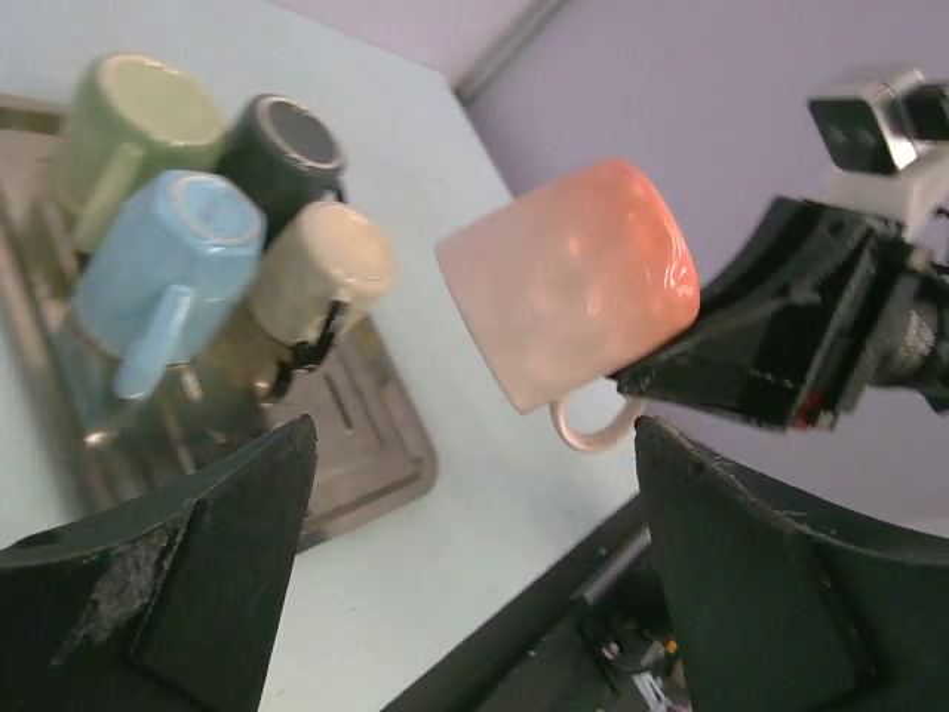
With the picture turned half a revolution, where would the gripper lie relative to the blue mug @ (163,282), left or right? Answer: Left
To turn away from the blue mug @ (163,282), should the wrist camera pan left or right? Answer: Right
